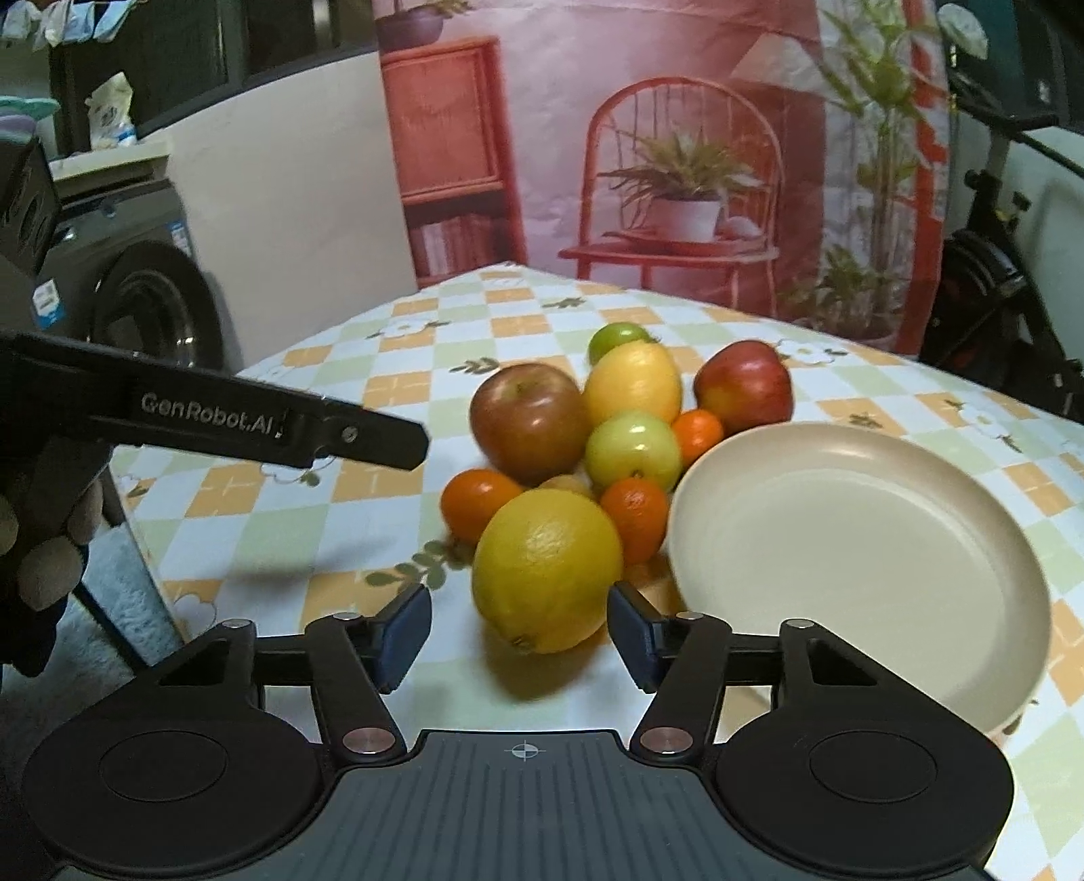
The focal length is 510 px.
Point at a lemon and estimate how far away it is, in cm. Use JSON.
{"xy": [547, 568], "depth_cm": 16.3}
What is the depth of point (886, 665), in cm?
15.1
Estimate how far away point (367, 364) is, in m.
0.44
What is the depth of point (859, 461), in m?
0.23
